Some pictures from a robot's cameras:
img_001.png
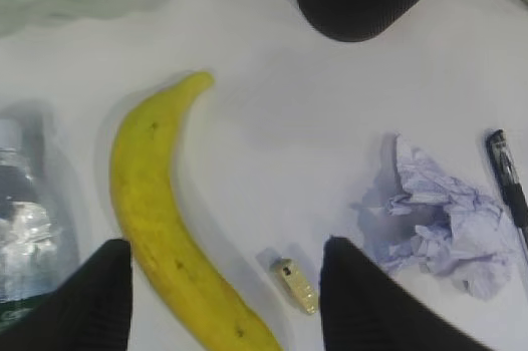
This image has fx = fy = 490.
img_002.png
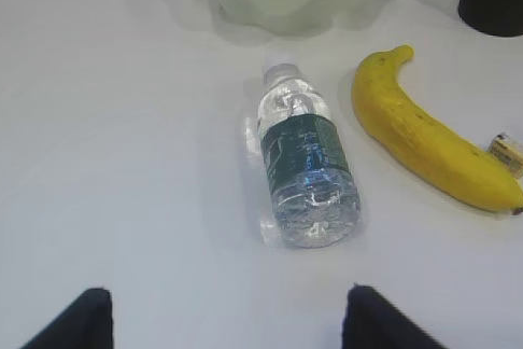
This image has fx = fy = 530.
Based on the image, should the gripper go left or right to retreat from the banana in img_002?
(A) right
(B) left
(B) left
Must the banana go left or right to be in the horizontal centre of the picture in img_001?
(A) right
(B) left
(A) right
